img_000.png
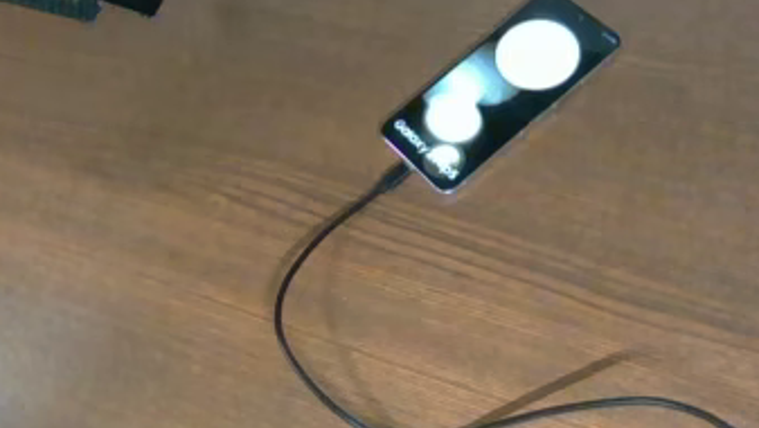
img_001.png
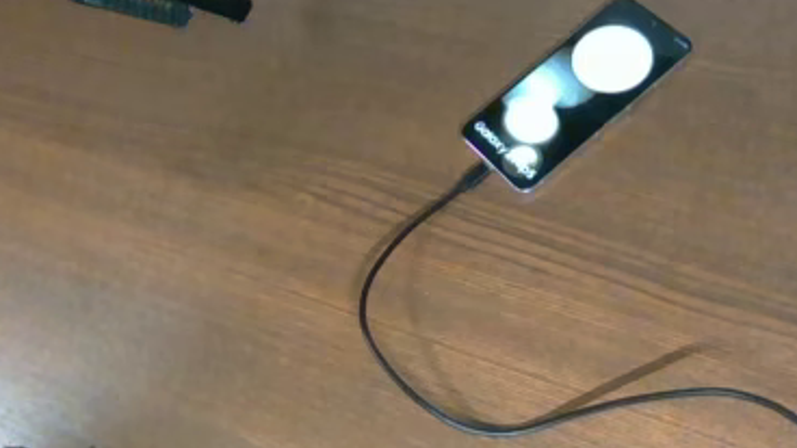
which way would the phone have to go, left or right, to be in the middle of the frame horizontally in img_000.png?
left
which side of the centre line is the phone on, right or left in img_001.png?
right
